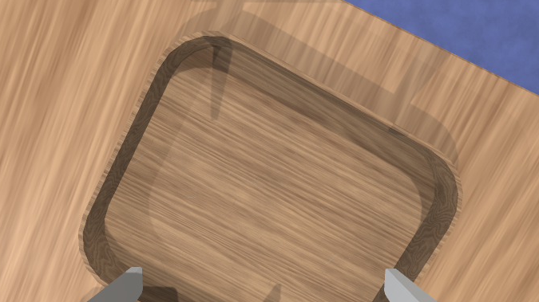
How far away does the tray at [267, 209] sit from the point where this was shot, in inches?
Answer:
11.2 inches from the camera.
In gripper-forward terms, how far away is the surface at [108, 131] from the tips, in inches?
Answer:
5.3 inches from the fingertips.
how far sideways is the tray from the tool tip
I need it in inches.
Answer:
0.1 inches right to line up with the tray.
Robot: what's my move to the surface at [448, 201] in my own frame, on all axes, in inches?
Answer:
You'd move 5.4 inches right, 0.5 inches up and 4.2 inches forward.
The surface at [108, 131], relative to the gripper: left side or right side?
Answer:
That's left.
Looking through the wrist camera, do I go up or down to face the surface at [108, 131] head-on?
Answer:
Up in the wrist-cam view.
